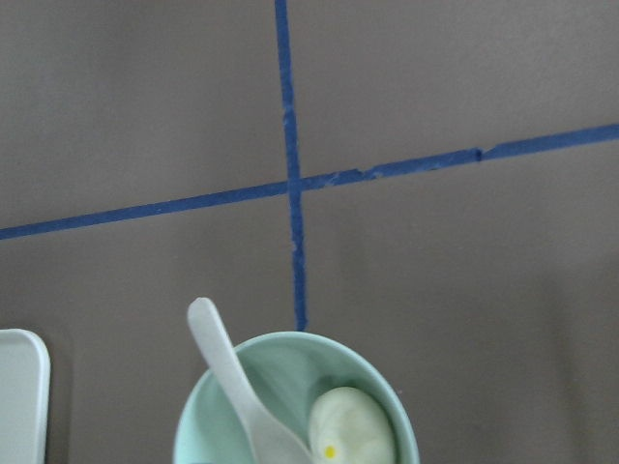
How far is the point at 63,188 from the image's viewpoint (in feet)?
1.293

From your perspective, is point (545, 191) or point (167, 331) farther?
point (167, 331)

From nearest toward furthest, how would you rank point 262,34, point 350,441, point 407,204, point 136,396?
point 350,441
point 407,204
point 136,396
point 262,34

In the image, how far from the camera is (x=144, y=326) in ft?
1.130

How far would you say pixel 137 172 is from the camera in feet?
1.225

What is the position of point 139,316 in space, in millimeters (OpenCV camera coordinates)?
(-133, 67, 347)

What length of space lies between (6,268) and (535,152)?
17.20 inches

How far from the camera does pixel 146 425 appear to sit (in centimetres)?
32.8

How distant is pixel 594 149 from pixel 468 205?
3.20 inches

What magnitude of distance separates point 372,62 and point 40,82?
32.2 centimetres

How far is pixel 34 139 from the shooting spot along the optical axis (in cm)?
41.6

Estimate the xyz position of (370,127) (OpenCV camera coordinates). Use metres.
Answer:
(0.043, -0.074, 0.320)

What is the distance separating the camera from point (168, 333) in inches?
13.28

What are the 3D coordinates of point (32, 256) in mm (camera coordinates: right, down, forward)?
(-243, 23, 390)

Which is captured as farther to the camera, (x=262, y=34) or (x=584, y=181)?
(x=262, y=34)

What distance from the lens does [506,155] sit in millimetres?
290

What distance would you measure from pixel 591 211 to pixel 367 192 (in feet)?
0.452

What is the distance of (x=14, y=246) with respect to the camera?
1.308ft

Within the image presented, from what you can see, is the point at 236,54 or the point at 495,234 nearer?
the point at 495,234

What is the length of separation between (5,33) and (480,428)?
559mm

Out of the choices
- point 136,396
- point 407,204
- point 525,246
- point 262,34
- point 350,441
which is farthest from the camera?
point 262,34

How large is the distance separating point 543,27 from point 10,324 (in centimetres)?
47.5

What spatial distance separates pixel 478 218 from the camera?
28.8 centimetres
